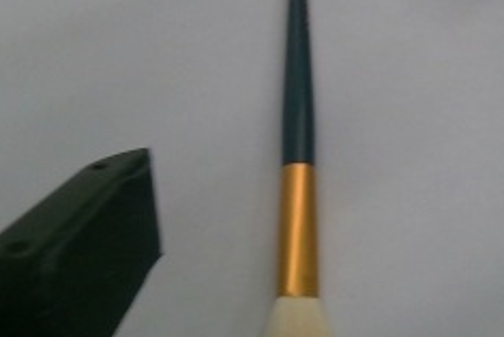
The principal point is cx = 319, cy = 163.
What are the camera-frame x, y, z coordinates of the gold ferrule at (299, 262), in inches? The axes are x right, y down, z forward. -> [-0.3, 1.3, 6.1]
